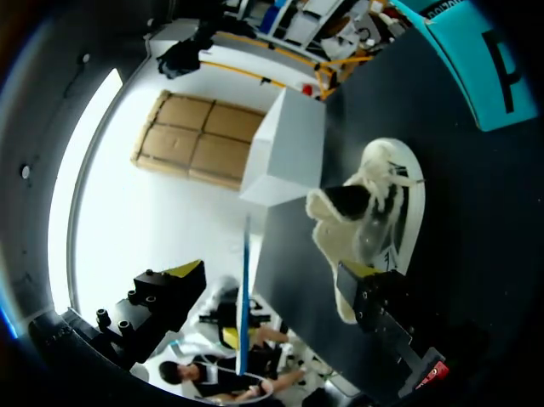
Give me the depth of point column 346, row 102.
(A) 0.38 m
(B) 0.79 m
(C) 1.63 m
(A) 0.38 m
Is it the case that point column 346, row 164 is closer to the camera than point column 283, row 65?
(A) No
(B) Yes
(B) Yes
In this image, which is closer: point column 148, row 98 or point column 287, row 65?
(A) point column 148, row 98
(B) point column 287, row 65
(A) point column 148, row 98
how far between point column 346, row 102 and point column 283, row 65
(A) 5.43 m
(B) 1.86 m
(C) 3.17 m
(B) 1.86 m
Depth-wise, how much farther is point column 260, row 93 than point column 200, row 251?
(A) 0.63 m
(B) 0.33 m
(B) 0.33 m
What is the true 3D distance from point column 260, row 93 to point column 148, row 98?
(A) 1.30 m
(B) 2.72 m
(A) 1.30 m
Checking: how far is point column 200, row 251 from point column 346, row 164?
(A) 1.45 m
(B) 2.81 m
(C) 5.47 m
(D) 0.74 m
(A) 1.45 m
